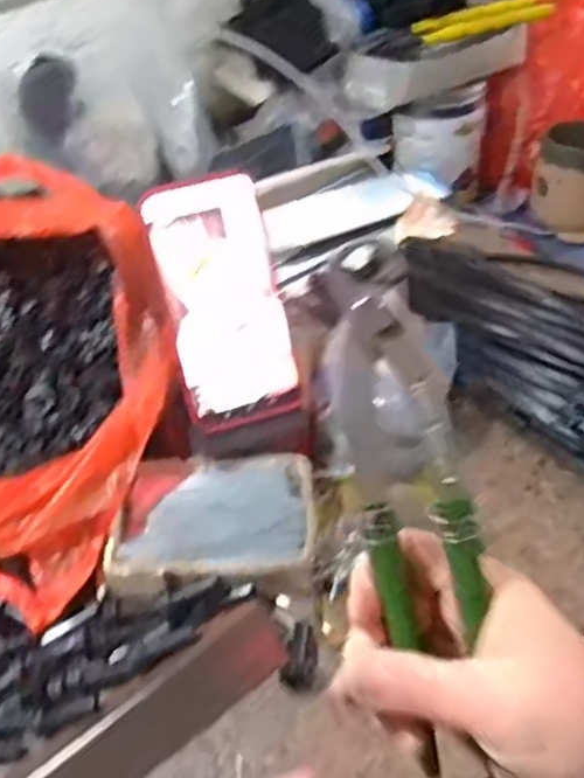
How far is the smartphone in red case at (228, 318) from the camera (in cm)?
51.8
